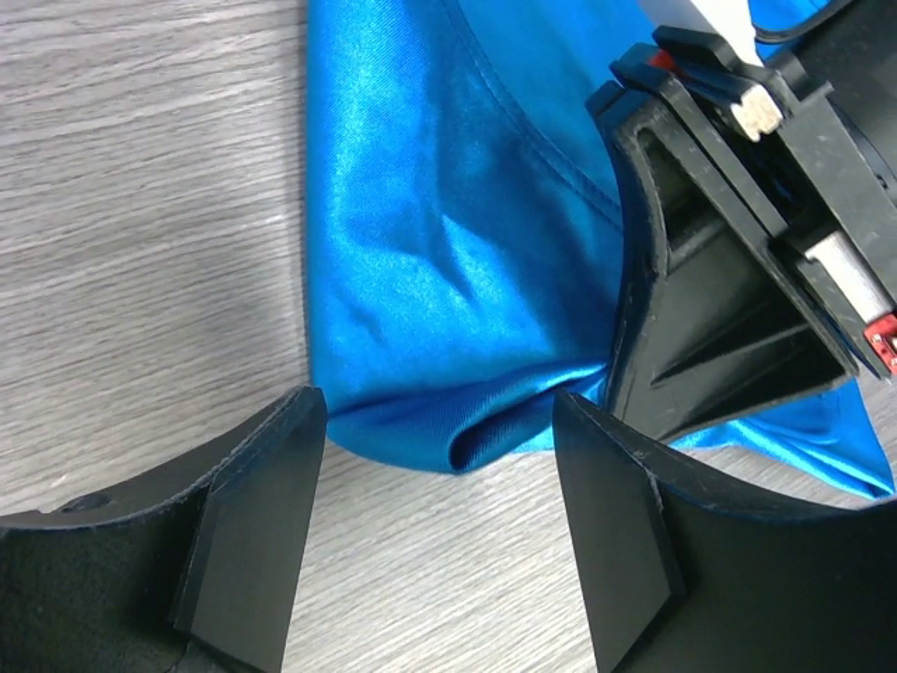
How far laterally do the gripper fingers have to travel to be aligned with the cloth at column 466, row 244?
Right 0.9 cm.

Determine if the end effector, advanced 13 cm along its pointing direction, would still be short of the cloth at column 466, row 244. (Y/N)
N.

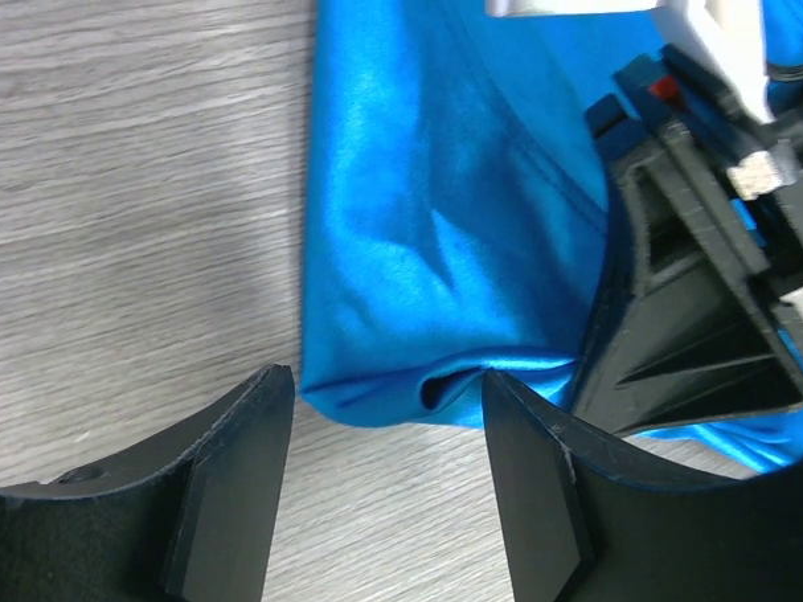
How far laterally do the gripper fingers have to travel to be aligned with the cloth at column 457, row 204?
Right 2.5 cm.

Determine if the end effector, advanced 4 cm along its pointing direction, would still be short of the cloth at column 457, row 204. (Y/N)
Y.

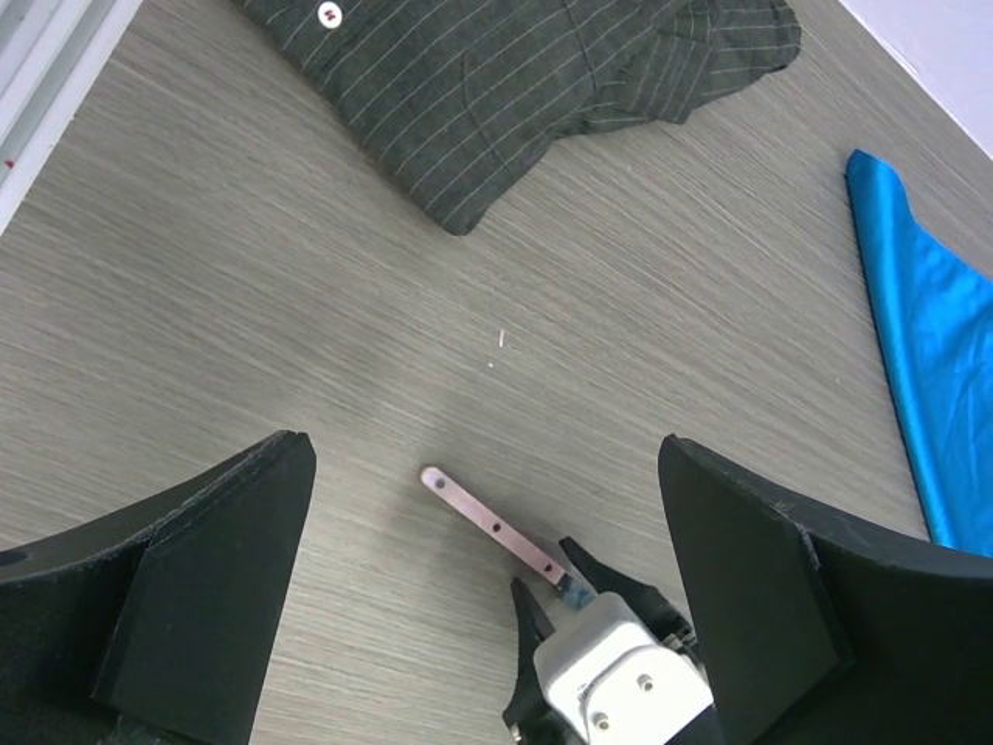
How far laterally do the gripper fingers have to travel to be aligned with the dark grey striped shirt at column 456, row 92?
Left 1.6 cm.

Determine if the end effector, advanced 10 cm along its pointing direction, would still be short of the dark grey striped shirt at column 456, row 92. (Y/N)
Y.

